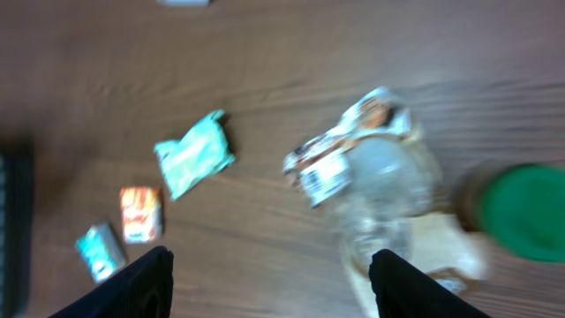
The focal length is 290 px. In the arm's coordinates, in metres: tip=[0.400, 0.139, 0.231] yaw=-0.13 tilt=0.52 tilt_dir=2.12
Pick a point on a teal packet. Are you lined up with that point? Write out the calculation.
Teal packet: pixel (195, 157)
Spot straight below the gripper: (351, 186)
Gap right in the picture ~ -0.186 m
Gap up in the picture ~ 0.026 m
Picture right, in the arm's axes = (cos(yaw), sin(yaw)) = (cos(-0.13), sin(-0.13)) = (0.992, -0.130)
Picture up, in the arm's axes = (-sin(yaw), cos(yaw)) = (0.130, 0.992)
Move = gap right * picture right + gap up * picture up = -0.186 * (0.992, -0.130) + 0.026 * (0.130, 0.992) = (-0.181, 0.050) m
Target = tip + move = (0.400, 0.139) + (-0.181, 0.050) = (0.219, 0.189) m
Distance to move = sqrt((-0.181)**2 + 0.050**2) = 0.188 m
Lined up (within 0.02 m)? 0.188 >= 0.02, so no
